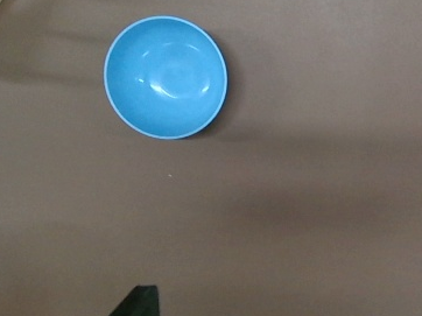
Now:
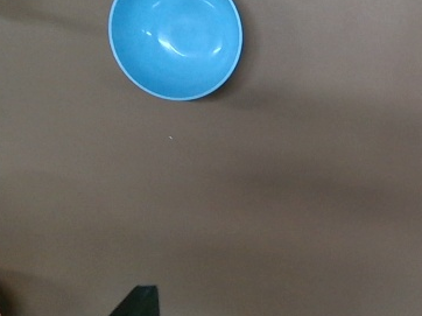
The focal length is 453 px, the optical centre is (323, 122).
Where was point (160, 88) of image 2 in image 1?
[156, 129]
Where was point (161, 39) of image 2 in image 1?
[153, 84]
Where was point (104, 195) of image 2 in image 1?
[111, 237]
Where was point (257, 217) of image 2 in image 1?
[258, 242]
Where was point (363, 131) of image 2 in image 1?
[349, 149]
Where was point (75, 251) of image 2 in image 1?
[88, 295]
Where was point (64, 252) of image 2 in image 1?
[78, 297]
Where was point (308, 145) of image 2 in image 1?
[299, 168]
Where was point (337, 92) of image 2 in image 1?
[321, 116]
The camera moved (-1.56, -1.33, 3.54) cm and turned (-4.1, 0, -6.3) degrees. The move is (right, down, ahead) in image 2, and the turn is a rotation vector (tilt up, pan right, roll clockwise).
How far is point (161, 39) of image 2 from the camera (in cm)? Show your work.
Match in image 1: (153, 84)
Lens distortion: small
Corrected for the turn = (153, 84) rotated by (4.1, 0, 6.3) degrees = (158, 32)
Disparity in y = 32 − 39 = -7 px, too small to triangulate
Estimated depth ≈ 49.0 cm
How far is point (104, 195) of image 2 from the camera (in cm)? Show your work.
Match in image 1: (111, 237)
Lens distortion: small
Corrected for the turn = (111, 237) rotated by (4.1, 0, 6.3) degrees = (104, 180)
Disparity in y = 180 − 195 = -15 px
Pixels from centre = 180 − 122 = 58 px
Depth = (focal length × move down − pixels from centre × move ahead) ÷ disparity = (453 × (-1.33) − 58 × 3.54) ÷ (-15) = (-602.49 − 205.32) ÷ (-15) = -807.81 ÷ (-15) = 53.9 cm
